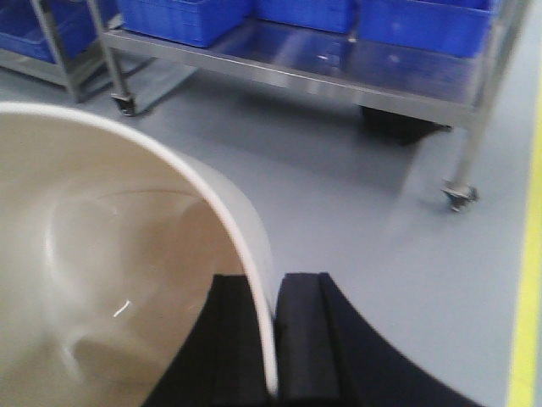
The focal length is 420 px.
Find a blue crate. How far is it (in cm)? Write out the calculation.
Position in the image: (452, 27)
Edge pixels: (359, 28), (488, 28)
Apparent size = 488 − 359 = 129 px
Real size ≈ 41.4 cm
Distance from the camera = focal length × real size / apparent size = 420 × 41.4 / 129 = 134.8 cm
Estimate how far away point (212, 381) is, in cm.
8.0
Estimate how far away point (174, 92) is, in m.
2.01
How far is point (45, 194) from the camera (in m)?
0.18
